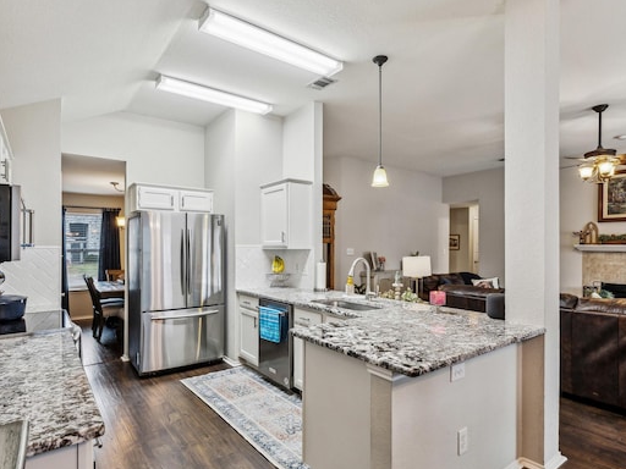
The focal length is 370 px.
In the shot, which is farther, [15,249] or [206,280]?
[206,280]

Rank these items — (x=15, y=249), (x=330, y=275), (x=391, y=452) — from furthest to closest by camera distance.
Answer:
(x=330, y=275)
(x=15, y=249)
(x=391, y=452)

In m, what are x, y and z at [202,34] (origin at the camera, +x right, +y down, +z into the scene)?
(-0.83, -1.50, 2.76)

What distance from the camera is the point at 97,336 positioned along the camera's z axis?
545 cm

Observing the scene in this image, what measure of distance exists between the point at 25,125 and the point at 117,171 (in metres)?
2.03

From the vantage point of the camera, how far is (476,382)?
195cm

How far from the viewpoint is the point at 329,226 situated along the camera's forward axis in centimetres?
590

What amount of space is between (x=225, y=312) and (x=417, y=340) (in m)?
2.91

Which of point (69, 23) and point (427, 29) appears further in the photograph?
point (427, 29)

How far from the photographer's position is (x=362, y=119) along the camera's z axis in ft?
15.4

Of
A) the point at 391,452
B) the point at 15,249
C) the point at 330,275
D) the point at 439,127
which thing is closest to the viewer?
the point at 391,452

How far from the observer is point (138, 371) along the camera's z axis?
12.6 ft

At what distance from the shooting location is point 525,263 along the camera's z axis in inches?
87.0

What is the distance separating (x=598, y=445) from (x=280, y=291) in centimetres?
286

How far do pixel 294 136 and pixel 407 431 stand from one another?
360 cm

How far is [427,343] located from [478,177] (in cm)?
697

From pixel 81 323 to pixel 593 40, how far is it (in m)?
8.05

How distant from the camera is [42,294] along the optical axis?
340cm

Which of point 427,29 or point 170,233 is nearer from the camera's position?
point 427,29

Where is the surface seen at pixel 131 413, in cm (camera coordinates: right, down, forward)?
(-151, 149, 302)

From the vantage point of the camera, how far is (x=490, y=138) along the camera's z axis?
5577 millimetres

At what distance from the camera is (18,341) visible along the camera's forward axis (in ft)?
6.69

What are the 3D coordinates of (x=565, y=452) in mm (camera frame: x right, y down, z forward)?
(1644, 1423, 2411)
